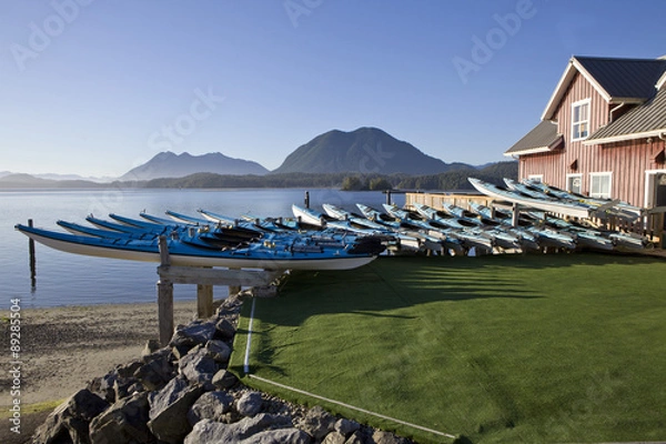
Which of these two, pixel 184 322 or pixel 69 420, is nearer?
pixel 69 420

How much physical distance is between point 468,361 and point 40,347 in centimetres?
1305

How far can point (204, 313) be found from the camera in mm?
12047

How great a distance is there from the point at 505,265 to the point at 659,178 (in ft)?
24.5

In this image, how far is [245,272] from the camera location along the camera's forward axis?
9.90 m

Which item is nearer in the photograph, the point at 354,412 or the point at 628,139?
the point at 354,412

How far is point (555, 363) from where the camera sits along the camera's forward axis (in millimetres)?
6020

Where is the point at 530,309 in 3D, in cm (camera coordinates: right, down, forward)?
(351, 155, 834)

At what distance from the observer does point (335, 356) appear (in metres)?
6.57

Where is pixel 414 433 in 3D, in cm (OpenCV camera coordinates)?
(83, 214, 475)

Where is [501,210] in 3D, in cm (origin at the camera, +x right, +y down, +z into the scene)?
(699, -48, 1947)

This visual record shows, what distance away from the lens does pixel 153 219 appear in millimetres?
19734

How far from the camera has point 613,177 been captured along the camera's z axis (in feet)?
53.5

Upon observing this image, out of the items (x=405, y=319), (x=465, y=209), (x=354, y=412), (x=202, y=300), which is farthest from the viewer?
(x=465, y=209)

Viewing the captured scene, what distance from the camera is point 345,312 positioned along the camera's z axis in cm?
852

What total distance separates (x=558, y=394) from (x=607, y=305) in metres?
4.05

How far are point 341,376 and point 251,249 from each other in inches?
250

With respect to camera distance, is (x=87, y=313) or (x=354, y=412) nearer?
(x=354, y=412)

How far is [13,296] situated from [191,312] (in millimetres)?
10131

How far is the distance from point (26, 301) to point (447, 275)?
62.0 feet

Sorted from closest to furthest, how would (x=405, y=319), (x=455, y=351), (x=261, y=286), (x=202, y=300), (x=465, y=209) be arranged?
(x=455, y=351) < (x=405, y=319) < (x=261, y=286) < (x=202, y=300) < (x=465, y=209)

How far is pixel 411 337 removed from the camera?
7.07 meters

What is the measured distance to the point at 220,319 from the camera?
891cm
